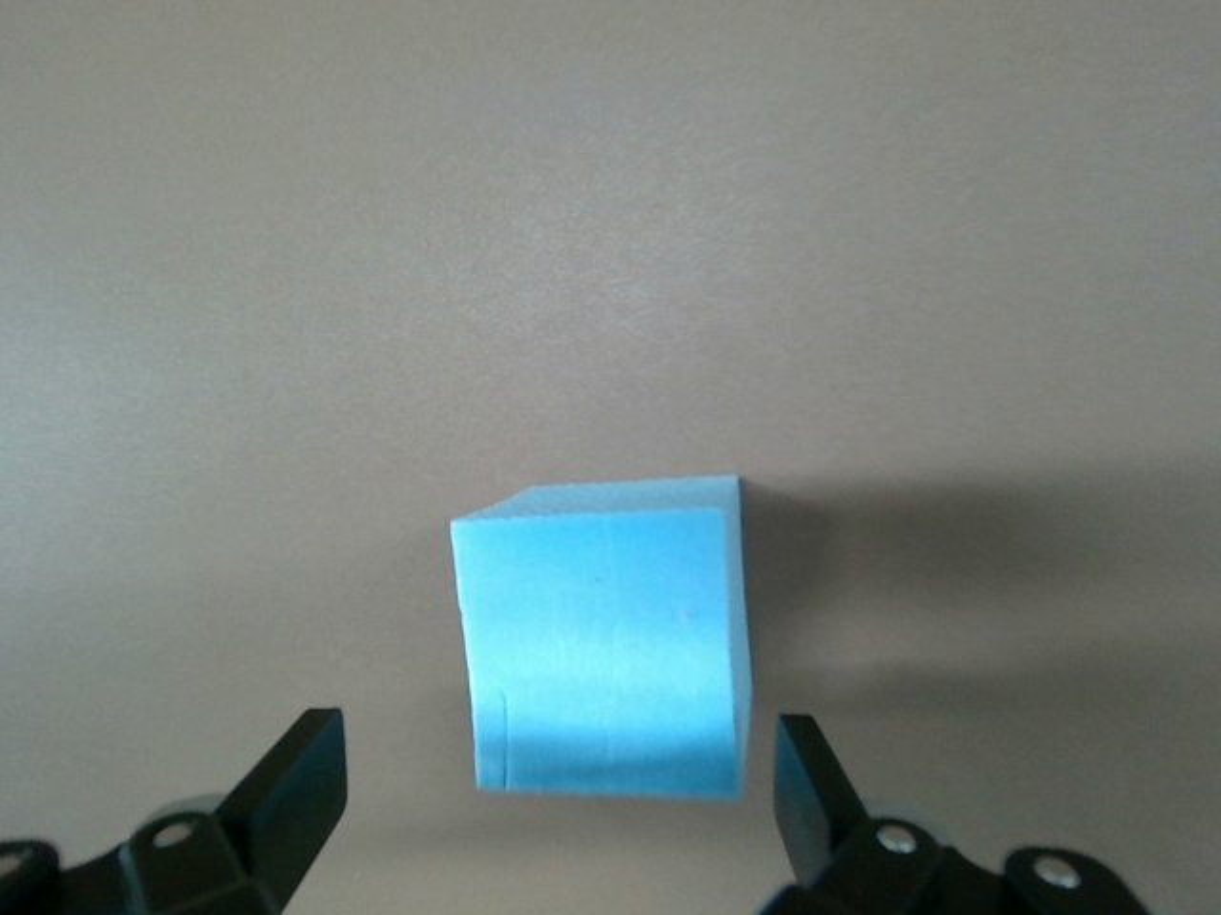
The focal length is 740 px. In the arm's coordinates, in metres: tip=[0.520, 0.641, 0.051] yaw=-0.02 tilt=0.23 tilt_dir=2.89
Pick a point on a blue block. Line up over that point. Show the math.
Blue block: pixel (603, 635)
Where the gripper would land: (566, 728)
Gap right in the image ≈ 0.011 m
Gap up in the image ≈ 0.026 m
Image right, in the arm's axes = (cos(yaw), sin(yaw)) = (cos(-0.02), sin(-0.02)) = (1.000, -0.020)
Image up, in the arm's axes = (-sin(yaw), cos(yaw)) = (0.020, 1.000)
Move = gap right · image right + gap up · image up = 0.011 · (1.000, -0.020) + 0.026 · (0.020, 1.000) = (0.012, 0.026) m
Goal = tip + move = (0.520, 0.641) + (0.012, 0.026) = (0.532, 0.667) m
Length of the move = √(0.012² + 0.026²) = 0.029 m
Lined up already (within 0.02 m)? 0.029 ≥ 0.02, so no
